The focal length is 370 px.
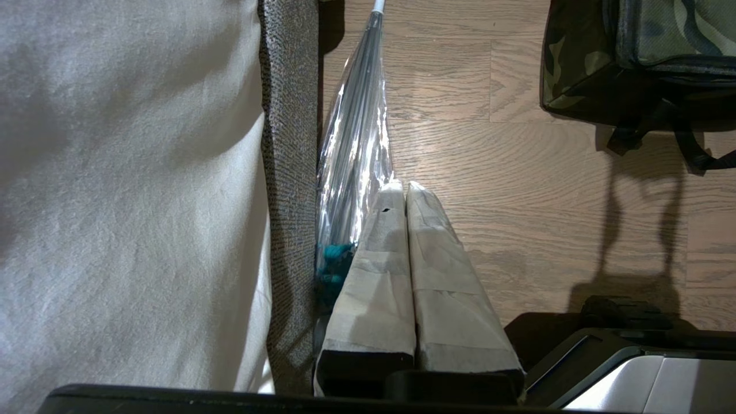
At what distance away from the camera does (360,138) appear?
0.562m

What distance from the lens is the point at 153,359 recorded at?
12.6 cm

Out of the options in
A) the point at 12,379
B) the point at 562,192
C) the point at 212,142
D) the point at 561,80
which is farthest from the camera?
the point at 562,192

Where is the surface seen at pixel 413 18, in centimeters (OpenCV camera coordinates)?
(6.8, -30.9, 58.6)

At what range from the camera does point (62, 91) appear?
9.6 cm

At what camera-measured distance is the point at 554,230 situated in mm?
579

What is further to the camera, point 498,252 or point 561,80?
point 498,252

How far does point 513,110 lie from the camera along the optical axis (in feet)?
1.910

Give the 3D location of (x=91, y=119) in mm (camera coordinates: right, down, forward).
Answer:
(-80, -27, 106)

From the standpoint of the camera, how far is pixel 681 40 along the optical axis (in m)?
0.400

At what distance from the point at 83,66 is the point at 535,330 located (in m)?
0.629

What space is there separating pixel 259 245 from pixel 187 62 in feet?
0.390

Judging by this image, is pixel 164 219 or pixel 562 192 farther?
pixel 562 192

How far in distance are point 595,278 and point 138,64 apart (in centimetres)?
64.4

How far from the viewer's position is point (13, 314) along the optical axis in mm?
83

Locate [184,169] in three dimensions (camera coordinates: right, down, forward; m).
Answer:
(-0.080, -0.019, 0.160)

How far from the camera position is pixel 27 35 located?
0.087 m

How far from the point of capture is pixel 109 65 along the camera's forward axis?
0.111 meters

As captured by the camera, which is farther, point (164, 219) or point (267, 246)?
point (267, 246)

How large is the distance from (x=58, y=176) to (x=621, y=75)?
1.680ft

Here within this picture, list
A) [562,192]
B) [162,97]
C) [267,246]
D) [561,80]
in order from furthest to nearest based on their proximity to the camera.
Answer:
[562,192] → [561,80] → [267,246] → [162,97]

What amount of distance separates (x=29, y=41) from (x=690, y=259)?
76.6 cm
